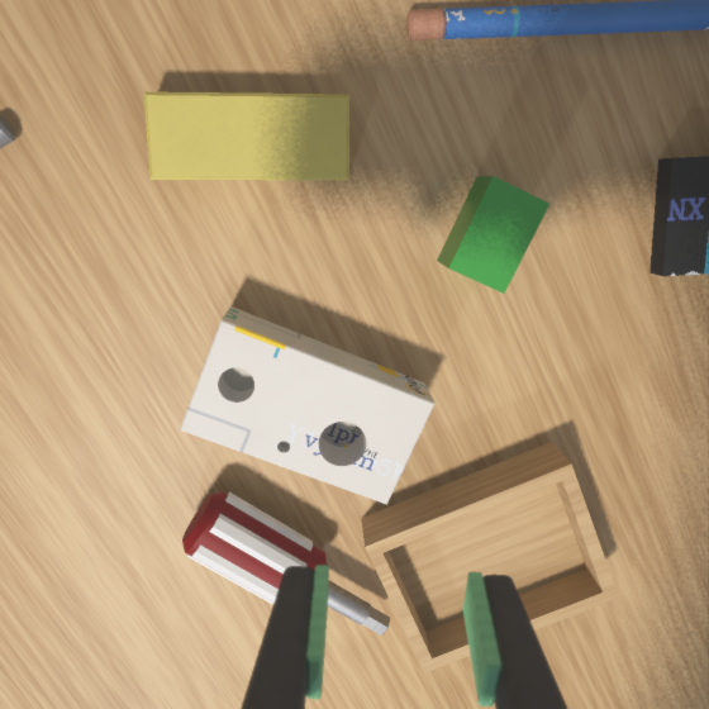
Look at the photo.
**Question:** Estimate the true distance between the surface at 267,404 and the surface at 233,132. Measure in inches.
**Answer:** 4

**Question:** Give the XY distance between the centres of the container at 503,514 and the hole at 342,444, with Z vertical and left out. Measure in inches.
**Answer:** 3

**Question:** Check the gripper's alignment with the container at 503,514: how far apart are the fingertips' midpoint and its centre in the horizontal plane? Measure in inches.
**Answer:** 3

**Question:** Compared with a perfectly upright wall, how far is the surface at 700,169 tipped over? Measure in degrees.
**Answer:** 90

